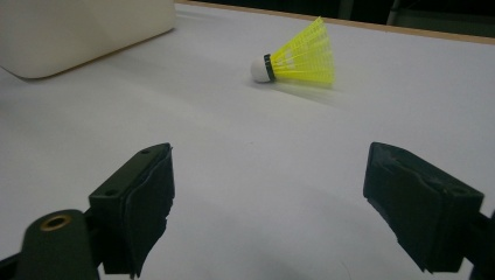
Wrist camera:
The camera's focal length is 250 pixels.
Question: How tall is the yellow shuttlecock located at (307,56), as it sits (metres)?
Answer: 0.054 m

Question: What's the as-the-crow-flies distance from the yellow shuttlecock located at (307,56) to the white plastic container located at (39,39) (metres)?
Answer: 0.287 m

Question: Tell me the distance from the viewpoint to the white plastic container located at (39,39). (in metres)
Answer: 0.274 m

